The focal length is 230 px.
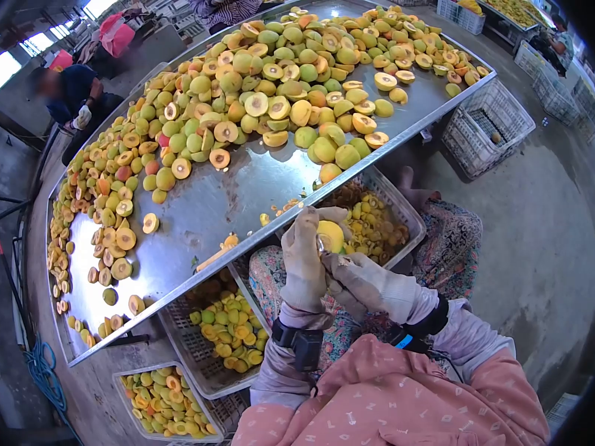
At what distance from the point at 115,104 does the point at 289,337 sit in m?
1.37

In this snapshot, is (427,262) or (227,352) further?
(227,352)

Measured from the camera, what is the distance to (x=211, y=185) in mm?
595

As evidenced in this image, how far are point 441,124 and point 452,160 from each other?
174 mm

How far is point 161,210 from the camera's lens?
1.974 ft

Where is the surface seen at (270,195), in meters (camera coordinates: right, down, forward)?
(-0.064, -0.067, 0.553)

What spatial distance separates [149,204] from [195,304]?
0.43 metres

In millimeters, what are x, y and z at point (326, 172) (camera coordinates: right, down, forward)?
(67, -116, 516)

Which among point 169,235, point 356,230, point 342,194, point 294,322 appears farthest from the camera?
point 342,194

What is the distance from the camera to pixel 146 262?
563 mm

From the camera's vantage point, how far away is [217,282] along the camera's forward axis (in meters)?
0.89

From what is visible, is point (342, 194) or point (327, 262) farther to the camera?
point (342, 194)

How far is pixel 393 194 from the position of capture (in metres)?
0.62

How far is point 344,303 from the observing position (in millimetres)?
295

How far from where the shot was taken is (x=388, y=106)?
542 mm

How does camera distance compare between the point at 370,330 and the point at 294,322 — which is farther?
the point at 370,330

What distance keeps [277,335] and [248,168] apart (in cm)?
42.9

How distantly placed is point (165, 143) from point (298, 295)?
2.078 ft

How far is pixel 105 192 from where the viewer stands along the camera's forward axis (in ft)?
1.91

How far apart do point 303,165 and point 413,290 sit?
40.6cm

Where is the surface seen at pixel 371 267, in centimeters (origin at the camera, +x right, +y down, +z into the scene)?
(9.6, 5.8, 28.1)

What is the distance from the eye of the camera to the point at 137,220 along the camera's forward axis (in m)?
0.61

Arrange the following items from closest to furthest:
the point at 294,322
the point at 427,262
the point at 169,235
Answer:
1. the point at 294,322
2. the point at 427,262
3. the point at 169,235
